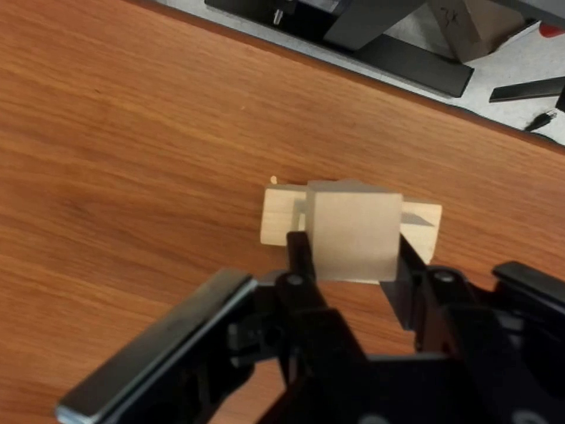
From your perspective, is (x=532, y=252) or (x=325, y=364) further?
(x=532, y=252)

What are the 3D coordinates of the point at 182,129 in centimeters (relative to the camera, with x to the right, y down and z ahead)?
(-6.1, -5.1, 26.3)

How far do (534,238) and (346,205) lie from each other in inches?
7.95

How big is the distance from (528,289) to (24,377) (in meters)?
0.311

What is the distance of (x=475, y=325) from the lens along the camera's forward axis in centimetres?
9.8

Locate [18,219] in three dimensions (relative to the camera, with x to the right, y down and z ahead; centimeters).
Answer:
(-16.6, 0.5, 27.0)

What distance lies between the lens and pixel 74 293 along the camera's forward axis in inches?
11.09

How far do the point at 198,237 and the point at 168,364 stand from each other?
0.189 meters

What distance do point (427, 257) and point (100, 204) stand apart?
197 millimetres

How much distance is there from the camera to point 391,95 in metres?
0.268

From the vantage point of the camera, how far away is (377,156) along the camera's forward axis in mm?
275

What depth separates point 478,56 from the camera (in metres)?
0.930

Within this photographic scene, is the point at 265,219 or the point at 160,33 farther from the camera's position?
the point at 160,33

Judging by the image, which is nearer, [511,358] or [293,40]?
[511,358]

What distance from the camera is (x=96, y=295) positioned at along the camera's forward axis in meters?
0.283

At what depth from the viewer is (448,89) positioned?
1.028 m

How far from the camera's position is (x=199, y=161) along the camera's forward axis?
0.880ft
